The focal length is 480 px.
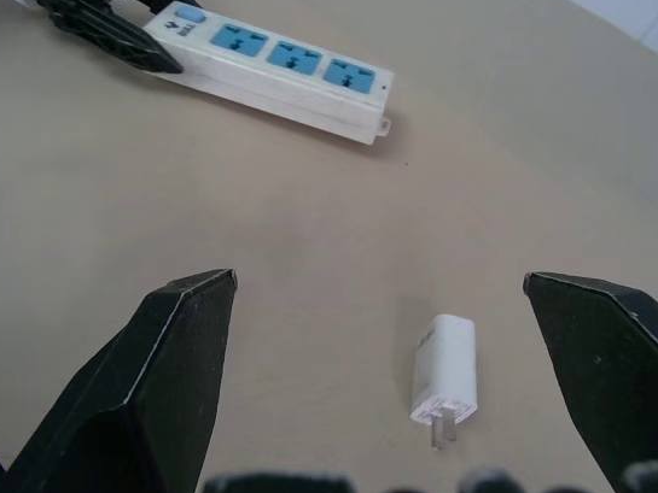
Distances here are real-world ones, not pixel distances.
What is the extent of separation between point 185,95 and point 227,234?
129 mm

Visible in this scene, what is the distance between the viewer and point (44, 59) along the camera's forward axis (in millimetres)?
340

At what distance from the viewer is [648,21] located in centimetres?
59.0

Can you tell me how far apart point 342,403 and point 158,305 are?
0.647ft

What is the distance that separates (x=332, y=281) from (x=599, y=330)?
224 mm

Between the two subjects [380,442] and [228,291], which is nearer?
[228,291]

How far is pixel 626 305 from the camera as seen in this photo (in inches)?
2.78

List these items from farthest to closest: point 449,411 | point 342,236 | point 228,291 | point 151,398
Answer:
point 342,236 → point 449,411 → point 228,291 → point 151,398

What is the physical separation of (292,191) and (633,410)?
0.28 meters

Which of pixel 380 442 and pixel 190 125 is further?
pixel 190 125

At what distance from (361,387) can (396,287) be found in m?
0.07

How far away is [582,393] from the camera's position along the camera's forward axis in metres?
0.08

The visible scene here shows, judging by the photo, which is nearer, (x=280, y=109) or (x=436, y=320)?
(x=436, y=320)

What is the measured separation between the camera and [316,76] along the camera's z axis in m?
0.34

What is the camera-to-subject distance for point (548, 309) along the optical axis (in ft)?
0.31

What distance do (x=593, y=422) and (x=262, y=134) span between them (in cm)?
31.1

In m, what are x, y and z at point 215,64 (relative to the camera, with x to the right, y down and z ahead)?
(-0.079, -0.127, 0.331)

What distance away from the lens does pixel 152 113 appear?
336mm

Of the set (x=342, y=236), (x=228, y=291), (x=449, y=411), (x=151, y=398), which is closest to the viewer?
(x=151, y=398)

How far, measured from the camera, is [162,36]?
32.4 centimetres

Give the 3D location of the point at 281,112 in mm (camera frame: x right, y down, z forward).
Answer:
(-34, -99, 351)

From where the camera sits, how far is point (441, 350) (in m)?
0.24

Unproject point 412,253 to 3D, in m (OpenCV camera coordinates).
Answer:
(0.057, 0.005, 0.326)
